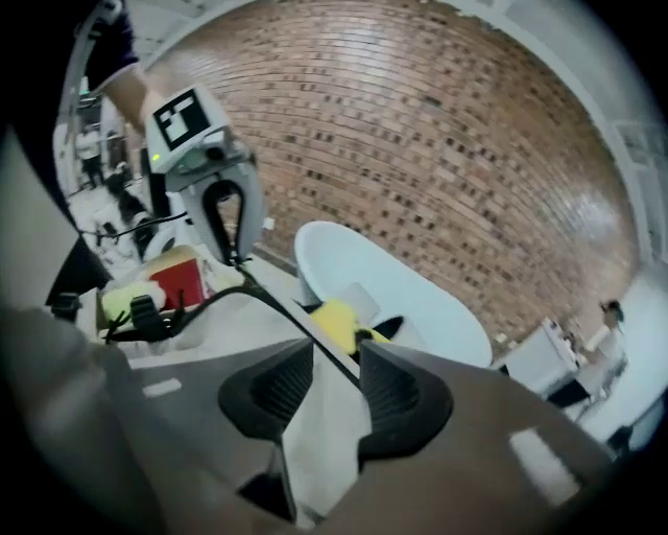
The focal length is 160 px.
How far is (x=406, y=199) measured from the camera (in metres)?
0.828

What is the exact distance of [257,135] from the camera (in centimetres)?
86.8

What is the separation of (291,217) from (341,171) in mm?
491

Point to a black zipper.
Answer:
(325,347)

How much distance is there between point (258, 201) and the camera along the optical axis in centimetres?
14.9

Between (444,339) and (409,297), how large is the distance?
1.079 ft

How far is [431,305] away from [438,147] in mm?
940

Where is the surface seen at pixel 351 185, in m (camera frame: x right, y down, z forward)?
(0.078, -0.463, 0.887)

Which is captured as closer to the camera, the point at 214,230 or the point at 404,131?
the point at 214,230

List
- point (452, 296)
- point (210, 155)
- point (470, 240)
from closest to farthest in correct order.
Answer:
point (210, 155) < point (470, 240) < point (452, 296)

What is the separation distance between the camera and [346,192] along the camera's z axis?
917 mm

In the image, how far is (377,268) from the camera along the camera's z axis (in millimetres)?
981

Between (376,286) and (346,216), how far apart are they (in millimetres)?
487

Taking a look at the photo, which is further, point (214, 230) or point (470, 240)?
point (470, 240)

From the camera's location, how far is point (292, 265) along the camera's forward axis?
1.279 metres

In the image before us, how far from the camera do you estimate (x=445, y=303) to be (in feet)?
3.068

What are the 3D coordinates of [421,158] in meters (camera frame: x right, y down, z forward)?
(0.447, -0.562, 0.699)

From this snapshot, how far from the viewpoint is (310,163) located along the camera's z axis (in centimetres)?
88.7
